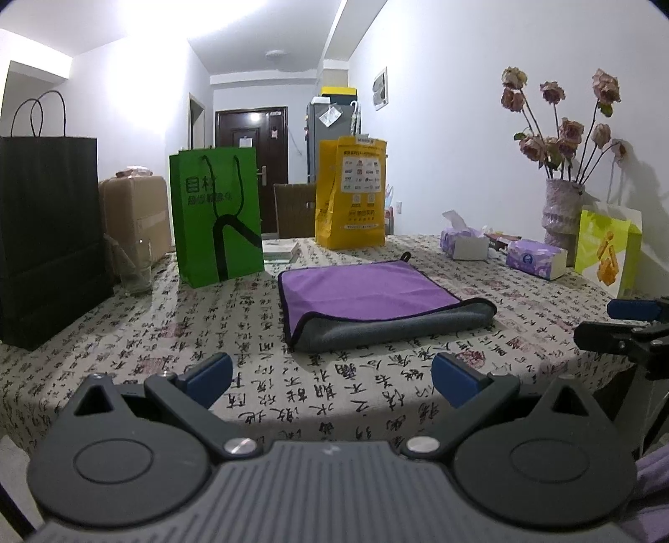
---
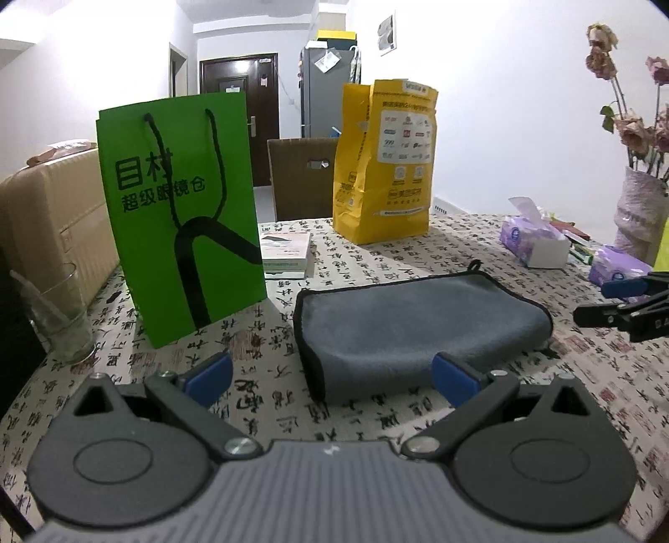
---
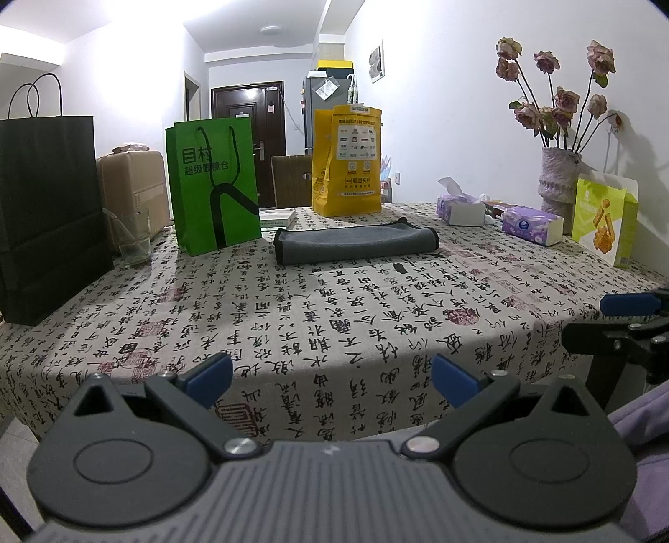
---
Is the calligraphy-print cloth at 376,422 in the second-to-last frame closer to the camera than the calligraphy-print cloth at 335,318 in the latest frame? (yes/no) Yes.
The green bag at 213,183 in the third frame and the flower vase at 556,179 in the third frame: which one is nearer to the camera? The green bag.
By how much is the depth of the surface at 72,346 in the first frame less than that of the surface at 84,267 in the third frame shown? 0.111 metres.
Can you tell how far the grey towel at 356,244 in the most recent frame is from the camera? 0.524 metres.
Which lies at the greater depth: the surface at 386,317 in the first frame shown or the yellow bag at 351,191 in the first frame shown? The yellow bag at 351,191 in the first frame shown.
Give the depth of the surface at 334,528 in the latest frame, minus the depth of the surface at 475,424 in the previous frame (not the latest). -0.027 metres.
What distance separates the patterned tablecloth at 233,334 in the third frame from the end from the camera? 0.397 metres.
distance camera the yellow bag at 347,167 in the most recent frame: 0.789 metres.
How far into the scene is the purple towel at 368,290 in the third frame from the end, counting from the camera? 0.539 metres.
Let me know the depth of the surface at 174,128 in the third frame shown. 0.486 metres.
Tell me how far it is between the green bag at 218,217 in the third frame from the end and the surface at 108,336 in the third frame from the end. 0.310 metres.
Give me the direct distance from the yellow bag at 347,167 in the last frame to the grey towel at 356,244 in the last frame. 0.356 metres.
